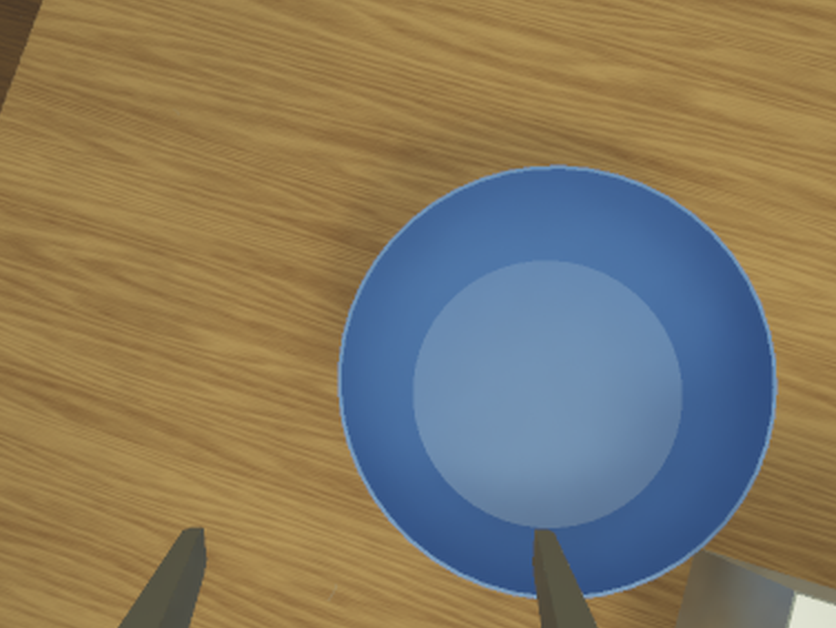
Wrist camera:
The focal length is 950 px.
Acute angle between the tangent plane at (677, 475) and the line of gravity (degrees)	28
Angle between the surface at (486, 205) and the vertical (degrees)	7
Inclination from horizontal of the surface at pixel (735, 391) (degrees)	76
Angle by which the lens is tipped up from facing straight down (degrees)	11
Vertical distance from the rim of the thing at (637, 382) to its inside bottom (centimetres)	8
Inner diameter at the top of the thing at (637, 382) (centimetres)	17
